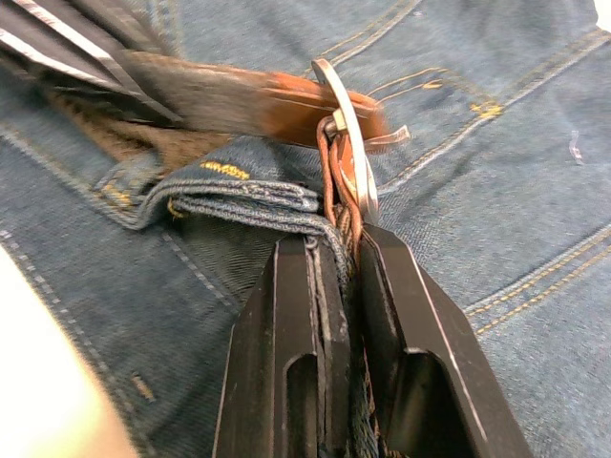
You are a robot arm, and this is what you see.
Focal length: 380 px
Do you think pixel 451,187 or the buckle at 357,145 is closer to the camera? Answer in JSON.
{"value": "buckle at 357,145"}
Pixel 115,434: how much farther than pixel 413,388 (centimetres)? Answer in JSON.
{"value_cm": 3.8}
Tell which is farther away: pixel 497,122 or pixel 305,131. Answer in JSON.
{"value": "pixel 497,122"}
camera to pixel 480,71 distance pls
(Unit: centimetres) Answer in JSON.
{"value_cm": 21.5}
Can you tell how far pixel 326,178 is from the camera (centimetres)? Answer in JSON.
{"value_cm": 9.2}
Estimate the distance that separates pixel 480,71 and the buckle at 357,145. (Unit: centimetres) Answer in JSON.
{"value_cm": 16.5}
